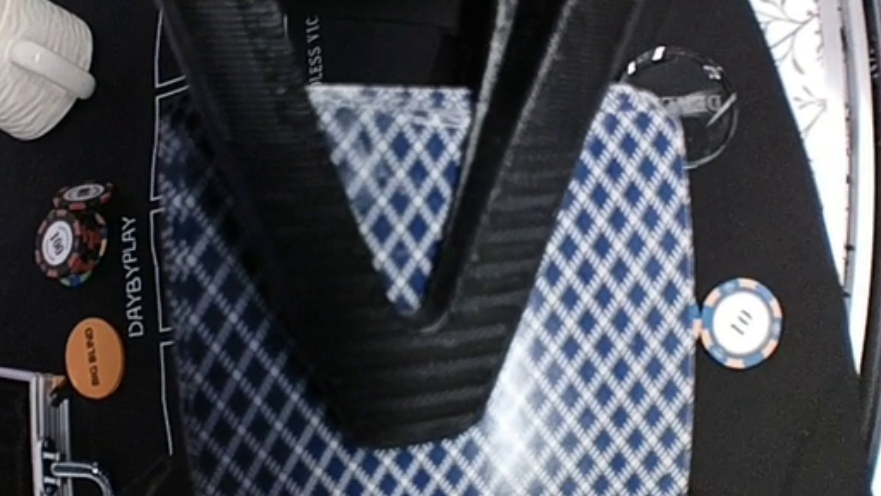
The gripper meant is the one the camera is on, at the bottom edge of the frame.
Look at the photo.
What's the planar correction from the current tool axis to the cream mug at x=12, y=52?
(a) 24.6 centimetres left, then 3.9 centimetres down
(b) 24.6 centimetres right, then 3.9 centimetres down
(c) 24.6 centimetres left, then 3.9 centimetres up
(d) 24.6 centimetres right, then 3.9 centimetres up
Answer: c
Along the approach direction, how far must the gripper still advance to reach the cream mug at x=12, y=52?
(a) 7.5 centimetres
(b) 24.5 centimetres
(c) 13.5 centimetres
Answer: b
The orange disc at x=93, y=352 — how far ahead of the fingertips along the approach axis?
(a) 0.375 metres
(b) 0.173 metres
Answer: b
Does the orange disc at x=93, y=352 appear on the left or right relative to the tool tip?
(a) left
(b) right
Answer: a
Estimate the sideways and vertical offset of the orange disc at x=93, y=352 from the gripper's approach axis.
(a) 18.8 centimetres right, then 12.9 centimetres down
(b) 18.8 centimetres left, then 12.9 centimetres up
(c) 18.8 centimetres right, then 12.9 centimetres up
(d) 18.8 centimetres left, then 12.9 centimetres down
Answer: d
